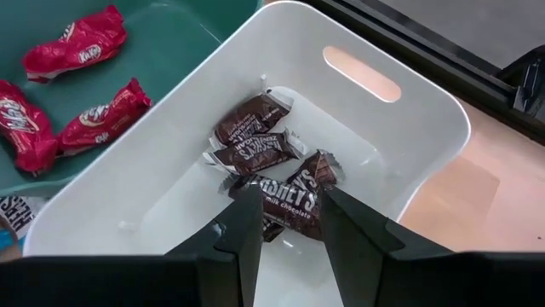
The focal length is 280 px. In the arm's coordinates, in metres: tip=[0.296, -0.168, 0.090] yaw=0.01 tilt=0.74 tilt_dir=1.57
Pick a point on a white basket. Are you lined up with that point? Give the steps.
White basket: pixel (400, 94)
Where the gripper would land, going straight down: (286, 224)
Offset right in the picture ≈ 0.071 m
Offset up in the picture ≈ 0.075 m
Picture right, in the arm's axes = (cos(yaw), sin(yaw)) = (cos(0.01), sin(0.01)) = (1.000, 0.010)
Picture up, in the arm's axes = (-sin(yaw), cos(yaw)) = (-0.010, 1.000)
Move = offset right · picture right + offset up · picture up = 0.071 · (1.000, 0.010) + 0.075 · (-0.010, 1.000) = (0.070, 0.076) m
Goal = tip + move = (0.296, -0.168) + (0.070, 0.076) = (0.366, -0.092) m
Distance to move = √(0.070² + 0.076²) = 0.103 m
Lined up (within 0.02 m)? 0.103 ≥ 0.02, so no
